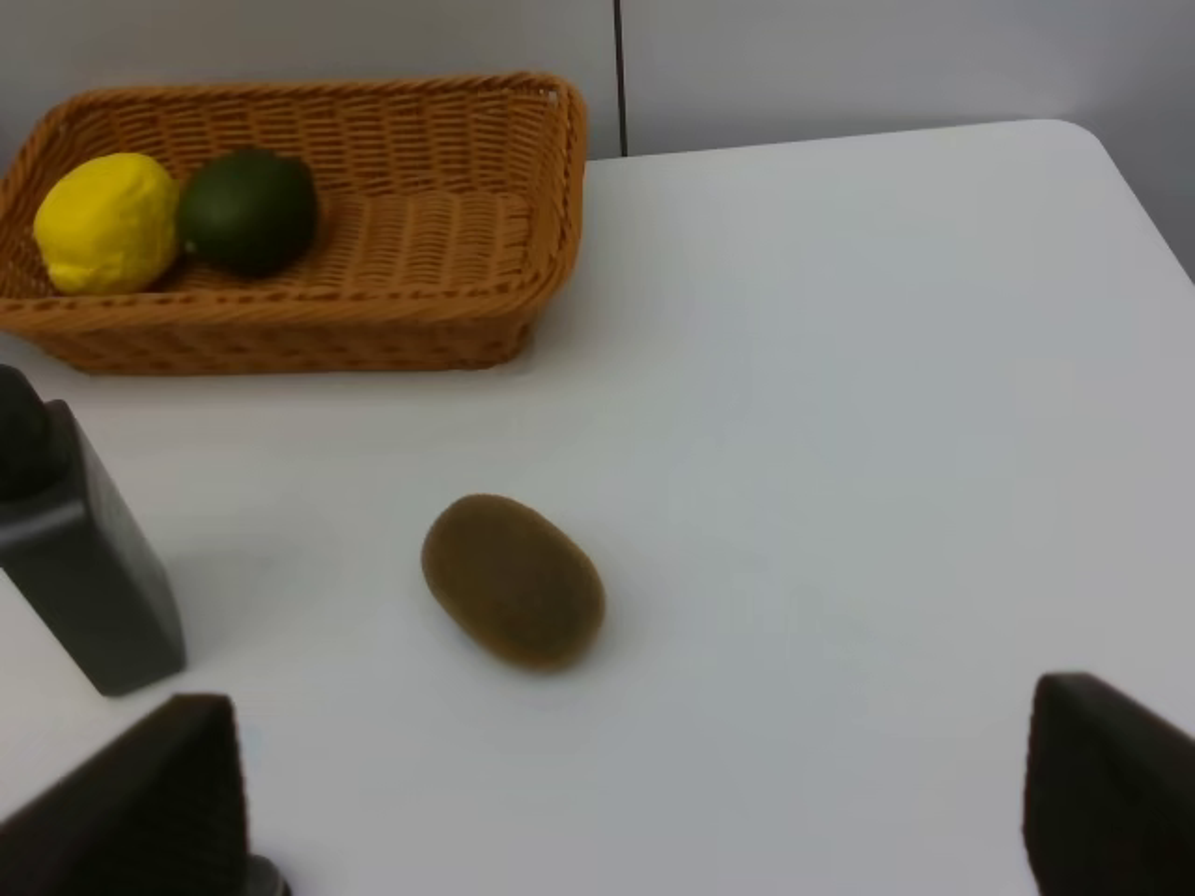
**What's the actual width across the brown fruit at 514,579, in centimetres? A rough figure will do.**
5cm

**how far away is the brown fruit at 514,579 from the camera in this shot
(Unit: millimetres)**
426mm

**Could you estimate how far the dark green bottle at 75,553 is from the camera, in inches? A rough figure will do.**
15in

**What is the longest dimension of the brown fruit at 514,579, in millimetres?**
82mm

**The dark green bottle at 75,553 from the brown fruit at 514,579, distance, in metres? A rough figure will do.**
0.15m

